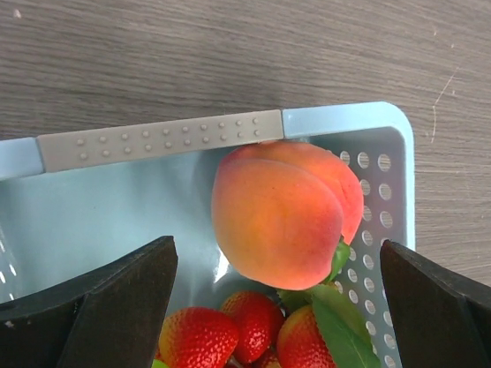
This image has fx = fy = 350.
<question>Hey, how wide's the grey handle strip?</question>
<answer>0.4 inches.</answer>
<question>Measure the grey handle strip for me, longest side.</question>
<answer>3.0 inches.</answer>
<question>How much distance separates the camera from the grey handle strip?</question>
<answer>4.4 inches.</answer>
